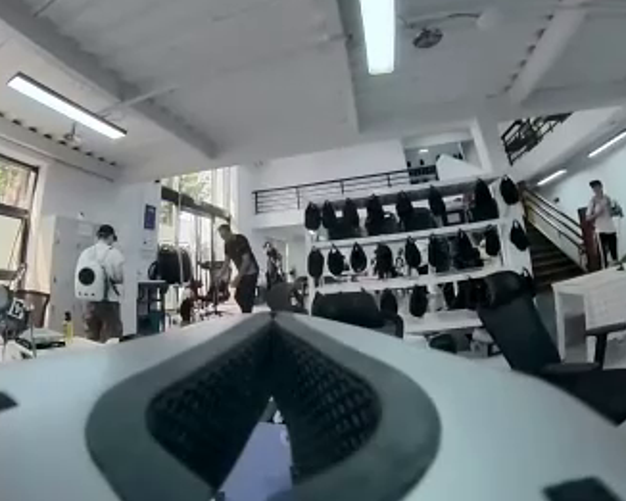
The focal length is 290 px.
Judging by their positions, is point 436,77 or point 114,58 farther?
point 436,77

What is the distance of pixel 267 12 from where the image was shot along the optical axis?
1.494 metres

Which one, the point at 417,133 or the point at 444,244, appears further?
the point at 417,133

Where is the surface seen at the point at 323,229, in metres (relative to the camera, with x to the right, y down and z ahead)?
(0.103, -0.198, 2.796)

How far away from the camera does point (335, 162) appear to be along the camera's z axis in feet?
23.738

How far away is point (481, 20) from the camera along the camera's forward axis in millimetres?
1357

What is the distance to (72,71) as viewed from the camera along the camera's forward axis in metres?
1.485

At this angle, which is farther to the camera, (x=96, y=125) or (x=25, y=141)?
(x=25, y=141)

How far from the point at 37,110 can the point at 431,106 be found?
4540mm

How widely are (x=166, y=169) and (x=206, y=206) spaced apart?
1516 mm

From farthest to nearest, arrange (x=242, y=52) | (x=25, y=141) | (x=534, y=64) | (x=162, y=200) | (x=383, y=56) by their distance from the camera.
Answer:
(x=162, y=200) → (x=25, y=141) → (x=534, y=64) → (x=242, y=52) → (x=383, y=56)

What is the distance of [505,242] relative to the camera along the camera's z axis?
2.516 meters

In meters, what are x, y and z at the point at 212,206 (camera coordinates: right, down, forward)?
(-1.919, -0.797, 5.278)

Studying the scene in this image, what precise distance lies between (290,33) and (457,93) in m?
2.064

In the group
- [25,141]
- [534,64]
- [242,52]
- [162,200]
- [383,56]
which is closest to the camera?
[383,56]

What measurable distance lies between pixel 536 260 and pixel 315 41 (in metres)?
6.351

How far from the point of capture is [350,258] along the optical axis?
8.508ft

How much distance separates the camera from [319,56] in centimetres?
202.1

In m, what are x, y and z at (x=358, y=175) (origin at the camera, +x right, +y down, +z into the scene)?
(1.182, -1.879, 7.244)

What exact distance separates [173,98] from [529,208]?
7314mm

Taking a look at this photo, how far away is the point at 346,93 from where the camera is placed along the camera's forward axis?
233.0 cm

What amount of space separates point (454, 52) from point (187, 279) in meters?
5.193

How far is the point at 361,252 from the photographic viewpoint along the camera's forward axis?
259.3cm
